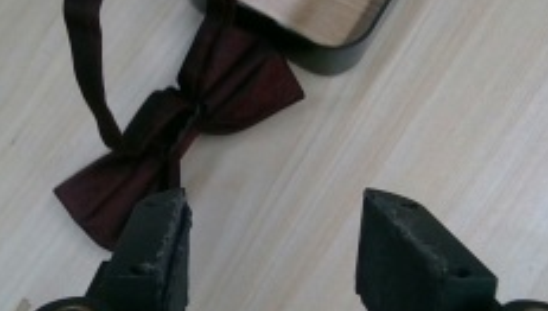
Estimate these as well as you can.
Query: Checking: how far is the point at (340, 24) from my camera right now, in centimeters?
Result: 25.2 cm
Query: Could you tell me how far apart the point at (376, 32) and the point at (442, 164) really are, in centimeters?
Result: 6.8 cm
Query: What's the straight distance from the point at (255, 124) over to the point at (527, 74), in centimeters?
Result: 12.9 cm
Query: Is the point at (527, 74) more distant from the camera than 60 cm? Yes or no?
Result: no
Query: Distance between the point at (463, 141) and the point at (340, 24) please
Give it in centimeters.
Result: 7.9 cm
Query: Give me the range from the camera to the point at (463, 141). Give it in centimeters.
Result: 24.5 cm
Query: Compute the depth of the point at (376, 32) in camera coordinates. Give it in centimeters.
Result: 24.7 cm
